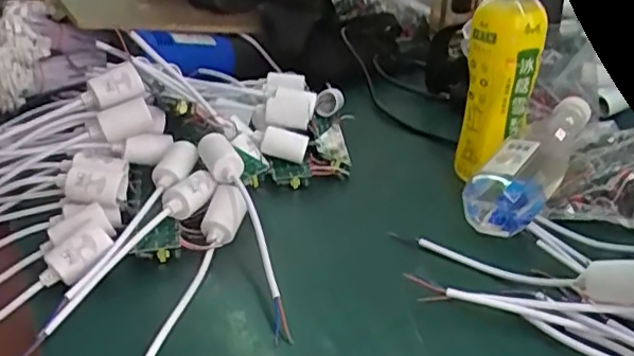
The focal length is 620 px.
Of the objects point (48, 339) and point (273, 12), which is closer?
point (48, 339)

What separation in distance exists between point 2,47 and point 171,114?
329 mm

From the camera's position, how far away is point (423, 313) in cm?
42.5

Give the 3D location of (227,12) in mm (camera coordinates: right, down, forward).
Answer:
(-122, -225, 844)

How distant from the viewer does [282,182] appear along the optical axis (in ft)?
1.92

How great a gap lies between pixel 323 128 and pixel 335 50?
0.906 ft

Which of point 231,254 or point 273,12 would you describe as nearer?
point 231,254

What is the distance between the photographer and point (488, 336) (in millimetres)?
414

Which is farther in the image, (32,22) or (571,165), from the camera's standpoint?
(32,22)

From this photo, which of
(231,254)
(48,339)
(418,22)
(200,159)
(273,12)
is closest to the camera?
(48,339)

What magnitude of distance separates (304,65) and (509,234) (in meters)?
0.40

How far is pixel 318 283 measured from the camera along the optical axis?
0.46m

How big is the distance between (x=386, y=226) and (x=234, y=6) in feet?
1.52

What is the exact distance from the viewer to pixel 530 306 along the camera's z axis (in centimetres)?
41.4

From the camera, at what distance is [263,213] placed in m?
0.55

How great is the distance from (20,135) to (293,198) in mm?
244

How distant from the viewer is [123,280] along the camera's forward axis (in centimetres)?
43.9

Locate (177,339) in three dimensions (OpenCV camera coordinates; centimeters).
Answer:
(-9.0, 10.4, 40.0)

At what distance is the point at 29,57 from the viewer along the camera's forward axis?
77.9 centimetres

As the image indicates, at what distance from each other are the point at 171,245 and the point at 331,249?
0.414 feet

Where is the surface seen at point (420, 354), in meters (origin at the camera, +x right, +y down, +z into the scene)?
(0.065, 0.110, 0.388)

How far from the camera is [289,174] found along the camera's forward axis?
58.8cm

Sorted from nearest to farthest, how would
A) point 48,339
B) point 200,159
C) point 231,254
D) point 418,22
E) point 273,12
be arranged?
1. point 48,339
2. point 231,254
3. point 200,159
4. point 273,12
5. point 418,22
